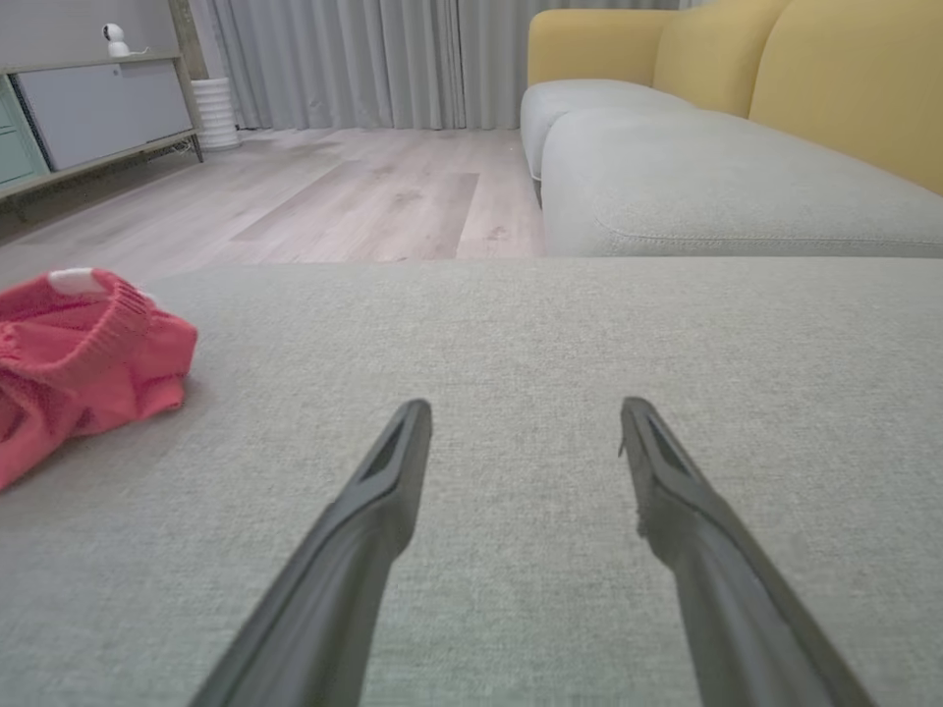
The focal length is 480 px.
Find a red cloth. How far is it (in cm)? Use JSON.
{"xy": [32, 366], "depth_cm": 17.0}
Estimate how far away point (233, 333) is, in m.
0.29
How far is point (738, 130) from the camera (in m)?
1.02
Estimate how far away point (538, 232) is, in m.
1.56
